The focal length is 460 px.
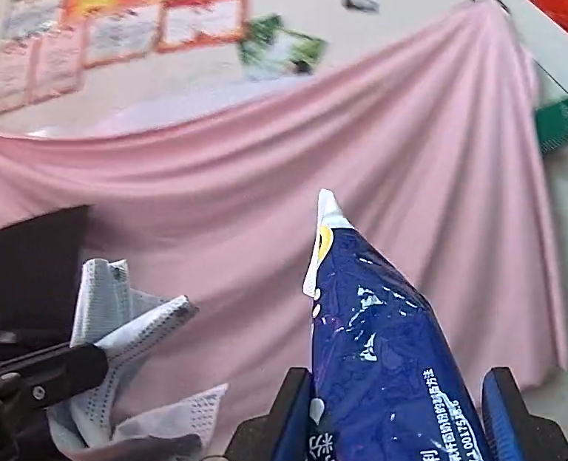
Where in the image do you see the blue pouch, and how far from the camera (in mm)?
(396,412), 94 mm

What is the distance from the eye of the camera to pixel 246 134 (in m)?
1.173

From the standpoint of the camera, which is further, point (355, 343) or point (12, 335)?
point (12, 335)

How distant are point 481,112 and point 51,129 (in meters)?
1.279

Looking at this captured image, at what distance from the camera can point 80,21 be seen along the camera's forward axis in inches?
51.96

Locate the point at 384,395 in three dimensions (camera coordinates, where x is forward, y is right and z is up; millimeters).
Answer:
(99, 22, -38)

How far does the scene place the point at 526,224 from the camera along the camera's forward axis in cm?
107.3

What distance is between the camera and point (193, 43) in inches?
50.27

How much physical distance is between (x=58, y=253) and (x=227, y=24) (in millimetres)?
797

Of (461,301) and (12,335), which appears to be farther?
(461,301)

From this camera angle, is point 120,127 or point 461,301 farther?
point 120,127

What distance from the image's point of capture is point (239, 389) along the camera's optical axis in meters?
1.088

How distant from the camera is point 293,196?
1.163 m

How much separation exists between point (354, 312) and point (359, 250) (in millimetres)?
25

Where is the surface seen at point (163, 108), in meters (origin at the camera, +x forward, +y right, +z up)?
(1.246, -0.358, 0.348)

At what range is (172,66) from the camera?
1.272 metres

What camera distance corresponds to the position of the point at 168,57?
4.187ft

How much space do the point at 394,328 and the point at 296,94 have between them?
1.145 meters
